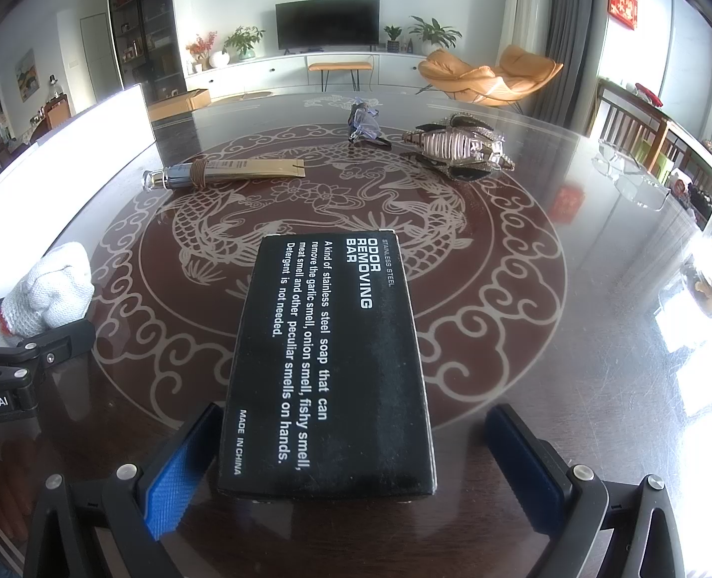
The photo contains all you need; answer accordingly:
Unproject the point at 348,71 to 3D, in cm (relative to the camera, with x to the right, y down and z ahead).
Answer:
(-6.3, -193.3, 221.5)

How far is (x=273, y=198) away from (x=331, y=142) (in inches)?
4.63

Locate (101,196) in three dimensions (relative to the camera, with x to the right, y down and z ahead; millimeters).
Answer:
(-298, -120, 260)

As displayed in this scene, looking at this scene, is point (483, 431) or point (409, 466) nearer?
point (409, 466)

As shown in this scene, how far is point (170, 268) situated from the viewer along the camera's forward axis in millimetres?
172

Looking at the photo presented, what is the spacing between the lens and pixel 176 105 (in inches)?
83.70

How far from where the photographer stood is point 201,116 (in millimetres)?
422

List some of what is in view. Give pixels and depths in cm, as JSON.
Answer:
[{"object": "tube", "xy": [223, 172], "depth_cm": 22.8}, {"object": "jewelled hair clip", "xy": [458, 145], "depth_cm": 22.6}, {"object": "black soap box", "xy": [331, 369], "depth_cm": 9.6}]

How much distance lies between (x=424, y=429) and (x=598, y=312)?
15.5 cm

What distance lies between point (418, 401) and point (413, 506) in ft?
0.146

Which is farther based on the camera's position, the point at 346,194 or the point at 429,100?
the point at 429,100

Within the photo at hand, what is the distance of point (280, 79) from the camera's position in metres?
2.312

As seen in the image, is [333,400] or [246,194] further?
[246,194]

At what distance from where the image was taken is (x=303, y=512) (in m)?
0.089

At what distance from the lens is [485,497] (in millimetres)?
91

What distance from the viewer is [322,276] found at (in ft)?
0.407

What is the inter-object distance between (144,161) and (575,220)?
491 millimetres

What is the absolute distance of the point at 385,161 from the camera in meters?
0.261
